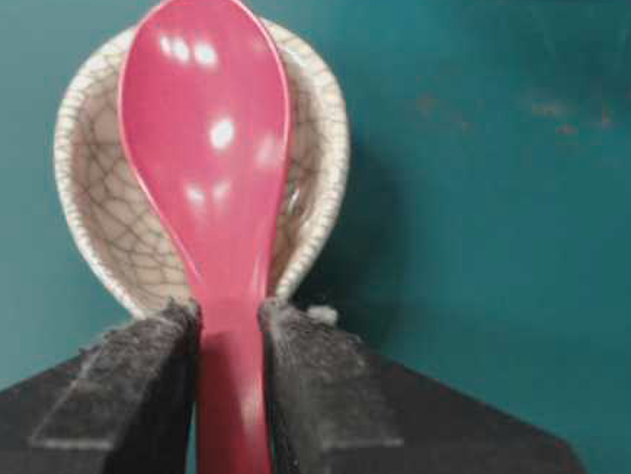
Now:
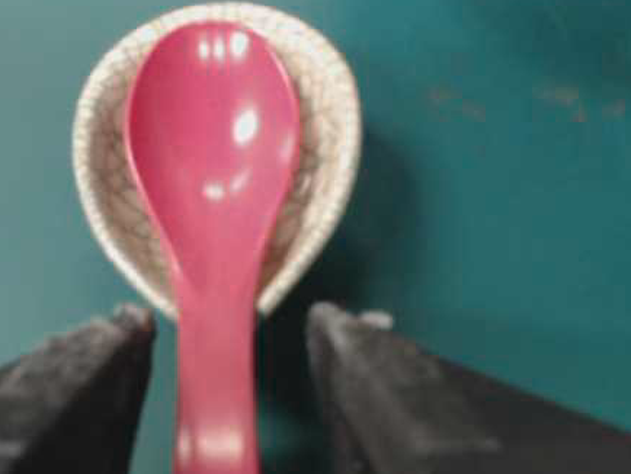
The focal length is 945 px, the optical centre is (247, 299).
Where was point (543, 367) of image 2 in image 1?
[533, 385]
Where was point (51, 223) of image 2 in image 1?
[31, 234]
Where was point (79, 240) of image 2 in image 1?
[60, 252]
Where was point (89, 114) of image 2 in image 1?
[70, 123]
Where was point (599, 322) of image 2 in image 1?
[590, 338]
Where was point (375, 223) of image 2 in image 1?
[363, 236]
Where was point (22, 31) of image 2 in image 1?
[0, 34]
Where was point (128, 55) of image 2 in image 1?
[109, 63]
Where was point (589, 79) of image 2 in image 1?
[576, 90]
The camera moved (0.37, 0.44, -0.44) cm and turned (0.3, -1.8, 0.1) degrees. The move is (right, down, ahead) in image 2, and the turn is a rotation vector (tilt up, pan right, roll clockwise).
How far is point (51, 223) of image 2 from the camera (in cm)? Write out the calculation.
Match in image 1: (31, 234)
Lens distortion: small
Without the rotation = (31, 234) rotated by (-0.3, 1.8, -0.1) degrees = (62, 240)
Disparity in y = 240 - 223 = 17 px
Pixels from centre = 240 - 299 = -59 px
Depth = (focal length · move down - pixels from centre · move ahead) / disparity = (945 · 0.44 - (-59) · (-0.44)) / 17 = (415.8 - 25.96) / 17 = 389.84 / 17 = 22.9 cm
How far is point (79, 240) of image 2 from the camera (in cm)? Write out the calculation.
Match in image 1: (60, 252)
Lens distortion: small
Without the rotation = (60, 252) rotated by (-0.3, 1.8, -0.1) degrees = (91, 258)
Disparity in y = 258 - 240 = 18 px
Pixels from centre = 258 - 299 = -41 px
Depth = (focal length · move down - pixels from centre · move ahead) / disparity = (945 · 0.44 - (-41) · (-0.44)) / 18 = (415.8 - 18.04) / 18 = 397.76 / 18 = 22.1 cm
